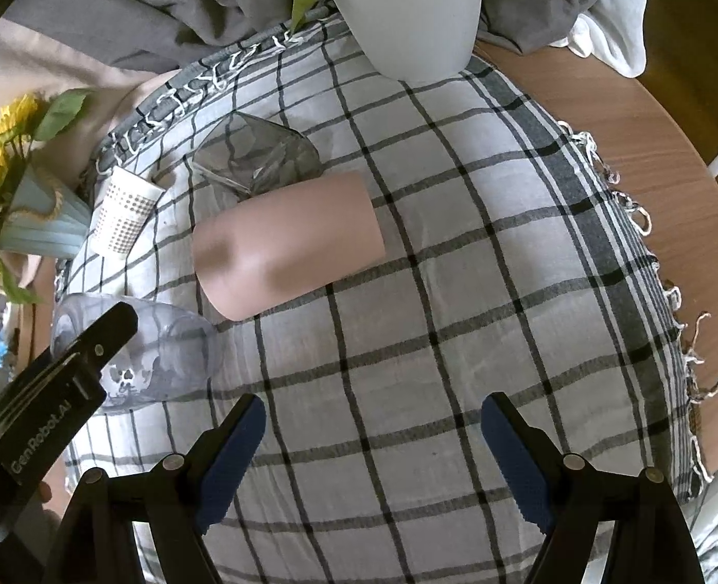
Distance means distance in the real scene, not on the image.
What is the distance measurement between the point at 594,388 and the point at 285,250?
0.666 feet

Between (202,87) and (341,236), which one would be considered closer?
(341,236)

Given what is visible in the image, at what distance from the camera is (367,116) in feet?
0.83

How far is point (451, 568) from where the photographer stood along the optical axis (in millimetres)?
140

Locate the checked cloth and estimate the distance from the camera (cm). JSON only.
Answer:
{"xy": [419, 369], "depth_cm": 18.6}

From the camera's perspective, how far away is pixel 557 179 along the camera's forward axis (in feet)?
0.63

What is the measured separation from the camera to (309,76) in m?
0.30

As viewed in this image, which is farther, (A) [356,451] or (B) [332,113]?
(B) [332,113]

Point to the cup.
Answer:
(161,359)

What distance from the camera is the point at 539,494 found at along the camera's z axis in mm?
57

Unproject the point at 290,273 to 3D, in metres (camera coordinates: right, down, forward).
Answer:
(-0.039, -0.010, 0.175)

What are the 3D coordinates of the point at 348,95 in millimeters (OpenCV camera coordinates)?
(-12, -195, 270)

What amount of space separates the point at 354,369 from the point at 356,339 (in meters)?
0.02

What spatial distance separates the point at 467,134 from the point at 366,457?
24.8 centimetres

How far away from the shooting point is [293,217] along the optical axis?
0.17 metres

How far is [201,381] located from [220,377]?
1.7 cm

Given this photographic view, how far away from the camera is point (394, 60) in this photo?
238mm

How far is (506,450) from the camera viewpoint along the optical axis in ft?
0.26

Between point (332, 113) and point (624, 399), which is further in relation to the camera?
point (332, 113)
